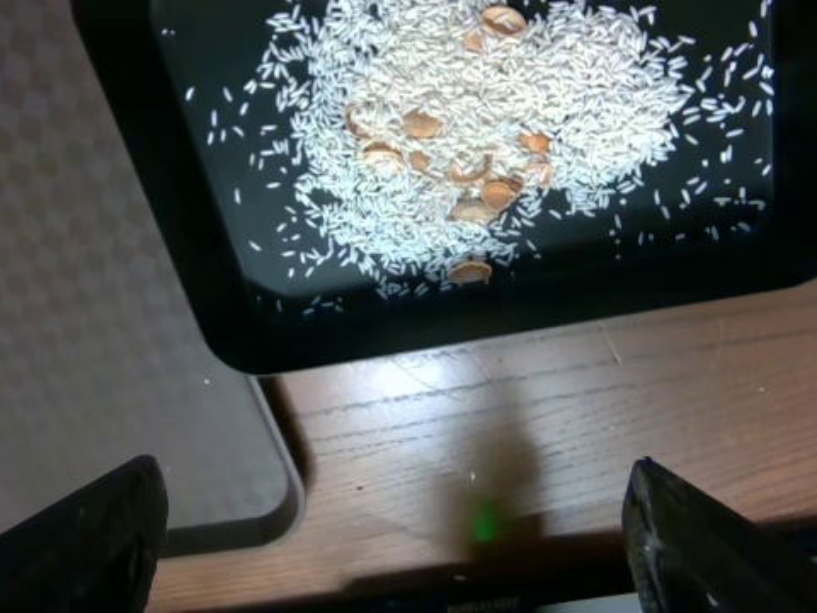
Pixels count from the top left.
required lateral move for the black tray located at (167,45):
Left.
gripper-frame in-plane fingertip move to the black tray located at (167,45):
0.100m to the left, 0.075m up.
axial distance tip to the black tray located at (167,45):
0.200m.
